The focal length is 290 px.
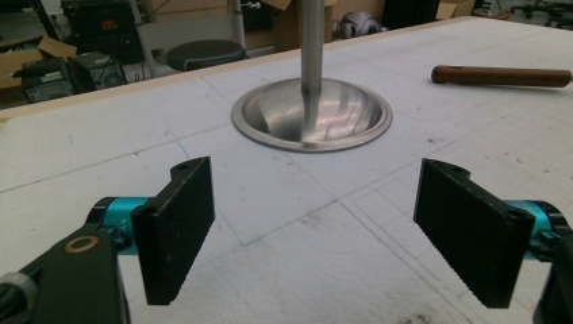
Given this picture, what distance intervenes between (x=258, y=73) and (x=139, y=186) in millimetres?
222

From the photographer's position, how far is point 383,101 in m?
0.286

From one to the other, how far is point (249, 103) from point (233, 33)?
5.821 feet

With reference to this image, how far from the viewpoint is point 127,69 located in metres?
2.183

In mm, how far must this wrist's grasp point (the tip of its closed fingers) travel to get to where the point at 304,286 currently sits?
57

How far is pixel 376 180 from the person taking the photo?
0.198 m

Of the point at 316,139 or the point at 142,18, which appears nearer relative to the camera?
the point at 316,139

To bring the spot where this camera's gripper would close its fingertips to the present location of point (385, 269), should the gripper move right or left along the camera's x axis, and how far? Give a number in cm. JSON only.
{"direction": "right", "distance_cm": 3.9}

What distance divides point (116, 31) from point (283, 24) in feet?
4.160

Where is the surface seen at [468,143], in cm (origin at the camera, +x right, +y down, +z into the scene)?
(14.4, -1.5, 23.1)

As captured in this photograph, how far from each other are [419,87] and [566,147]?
5.50 inches

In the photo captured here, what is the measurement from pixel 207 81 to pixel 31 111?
0.593 feet

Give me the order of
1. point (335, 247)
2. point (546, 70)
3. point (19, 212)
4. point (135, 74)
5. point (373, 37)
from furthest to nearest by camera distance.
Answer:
point (135, 74), point (373, 37), point (546, 70), point (19, 212), point (335, 247)

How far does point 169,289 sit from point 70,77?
5.185ft

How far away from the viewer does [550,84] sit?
295 mm

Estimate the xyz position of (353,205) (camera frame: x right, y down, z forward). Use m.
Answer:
(0.041, 0.027, 0.180)

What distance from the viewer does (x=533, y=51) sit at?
0.416m

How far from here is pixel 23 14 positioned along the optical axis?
7.154 feet

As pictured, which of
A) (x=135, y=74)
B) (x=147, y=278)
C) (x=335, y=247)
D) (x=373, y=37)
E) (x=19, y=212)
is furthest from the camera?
(x=135, y=74)

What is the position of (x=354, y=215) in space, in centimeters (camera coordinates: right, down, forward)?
(4.0, 3.1, 17.4)

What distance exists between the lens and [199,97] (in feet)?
1.029

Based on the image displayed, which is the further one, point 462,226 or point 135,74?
point 135,74

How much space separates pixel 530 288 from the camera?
132 mm

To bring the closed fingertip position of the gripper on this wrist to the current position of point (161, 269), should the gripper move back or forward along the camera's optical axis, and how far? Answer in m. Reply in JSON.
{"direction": "back", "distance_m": 0.044}

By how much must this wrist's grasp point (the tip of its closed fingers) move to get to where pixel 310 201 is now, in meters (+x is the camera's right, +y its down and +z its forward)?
(0.005, 0.017, 0.070)

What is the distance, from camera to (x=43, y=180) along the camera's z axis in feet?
0.685
